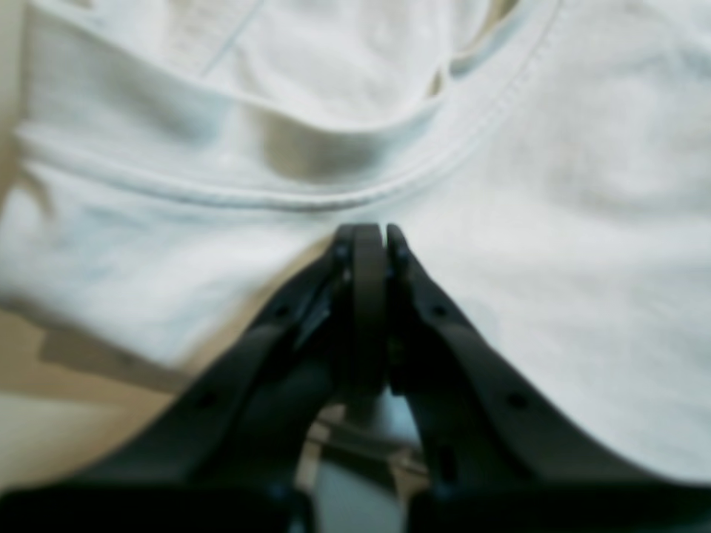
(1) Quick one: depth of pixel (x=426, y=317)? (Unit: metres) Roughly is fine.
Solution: I'd estimate 0.08 metres.
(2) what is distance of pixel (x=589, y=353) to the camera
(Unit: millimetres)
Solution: I'd estimate 141 millimetres.
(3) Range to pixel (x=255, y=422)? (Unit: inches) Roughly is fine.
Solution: Approximately 3 inches.
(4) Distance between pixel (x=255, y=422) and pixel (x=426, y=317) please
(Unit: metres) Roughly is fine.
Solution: Somewhere around 0.04 metres.
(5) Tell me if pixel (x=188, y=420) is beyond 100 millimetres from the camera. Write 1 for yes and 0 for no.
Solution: 0
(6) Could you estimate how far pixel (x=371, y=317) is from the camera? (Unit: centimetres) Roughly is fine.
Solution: Pixel (x=371, y=317) sits about 10 centimetres away.
